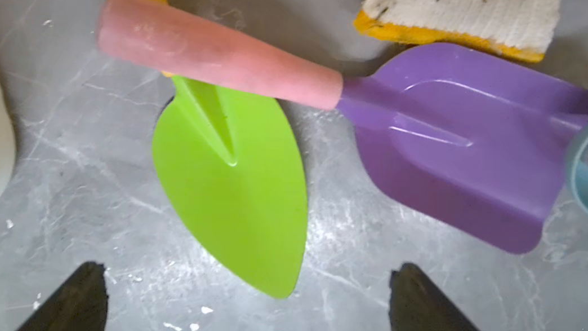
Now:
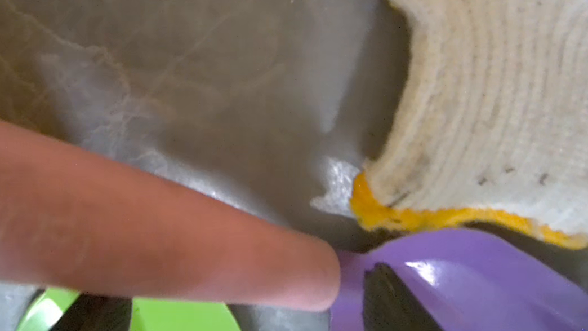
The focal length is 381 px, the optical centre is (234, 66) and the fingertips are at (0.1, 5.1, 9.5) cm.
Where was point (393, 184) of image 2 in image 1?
[376, 3]
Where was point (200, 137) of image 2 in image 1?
out of view
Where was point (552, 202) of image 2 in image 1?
[499, 18]
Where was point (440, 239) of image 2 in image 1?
[421, 52]
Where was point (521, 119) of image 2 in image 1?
out of view
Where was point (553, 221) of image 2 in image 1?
[506, 37]
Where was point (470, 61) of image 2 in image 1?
out of view
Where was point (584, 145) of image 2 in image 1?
out of view
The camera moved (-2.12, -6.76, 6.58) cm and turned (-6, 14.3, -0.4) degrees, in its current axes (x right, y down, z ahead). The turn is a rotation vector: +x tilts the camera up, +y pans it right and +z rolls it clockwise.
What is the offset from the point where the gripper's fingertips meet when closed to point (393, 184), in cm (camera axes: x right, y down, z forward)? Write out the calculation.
Same point in image 1: (376, 3)
Lens distortion: small
Corrected for the turn = (376, 3) rotated by (6, -14.3, 0.4) degrees = (277, -33)
Shift in y = -33 - 184 = -217 px
Pixels from centre = -33 - 66 = -99 px
Depth = (focal length * move down - pixels from centre * move ahead) / shift = (381 * (-6.76) - (-99) * 6.58) / (-217) = (-2575.56 - (-651.42)) / (-217) = -1924.14 / (-217) = 8.9 cm
Right of the camera: about 3.7 cm
Down from the camera: about 2.6 cm
From the fingertips = (right, down, depth) - fingertips = (3.7, 2.6, 8.9) - (0.1, 5.1, 9.5) = (3.6, -2.5, -0.6) cm
Between the fingers? no
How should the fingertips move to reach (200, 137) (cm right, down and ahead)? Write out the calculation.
Same point in image 1: out of view, so can't triangulate
Depth by eye: about 10.9 cm
Right of the camera = (x - centre x) * depth / focal length = (200 - 234) * 10.9 / 381 = -1.0 cm
Down from the camera = (y - centre y) * depth / focal length = (137 - 66) * 10.9 / 381 = 2.0 cm
From the fingertips = (right, down, depth) - fingertips = (-1.0, 2.0, 10.9) - (0.1, 5.1, 9.5) = (-1.1, -3.1, 1.4) cm
Between the fingers? no
